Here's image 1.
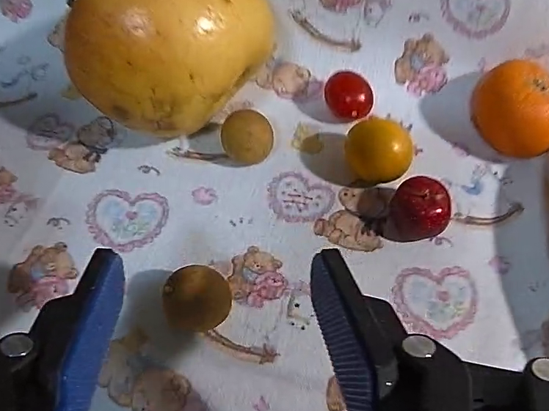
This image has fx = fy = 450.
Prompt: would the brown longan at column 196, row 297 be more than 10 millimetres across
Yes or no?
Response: Yes.

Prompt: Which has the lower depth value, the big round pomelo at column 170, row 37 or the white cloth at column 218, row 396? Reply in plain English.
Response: Comparing how far the big round pomelo at column 170, row 37 and the white cloth at column 218, row 396 are from the camera, the nearer is the white cloth.

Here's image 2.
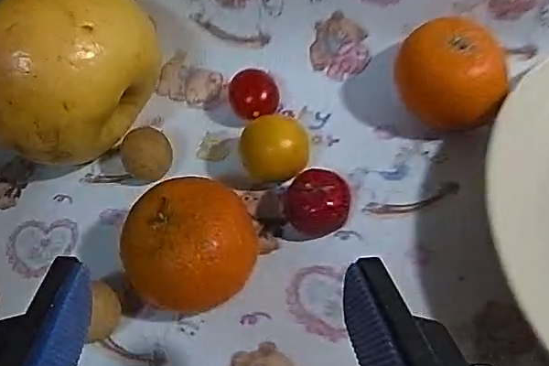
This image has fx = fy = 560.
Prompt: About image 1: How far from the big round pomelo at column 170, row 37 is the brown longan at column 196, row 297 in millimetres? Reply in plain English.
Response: Straight-line distance, the brown longan at column 196, row 297 to the big round pomelo at column 170, row 37: 90 millimetres.

